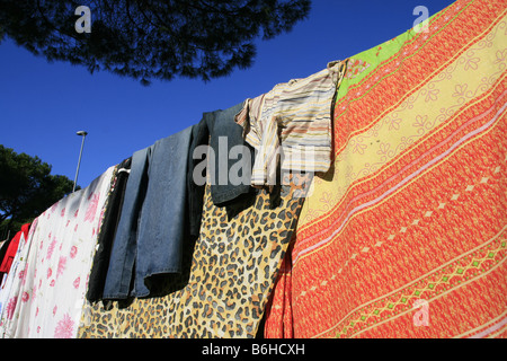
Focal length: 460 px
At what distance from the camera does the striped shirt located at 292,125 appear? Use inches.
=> I'd say 62.4 in.
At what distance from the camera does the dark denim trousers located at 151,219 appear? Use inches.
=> I'd say 77.2 in.
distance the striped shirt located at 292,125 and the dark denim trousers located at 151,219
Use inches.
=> Close to 30.4 in.
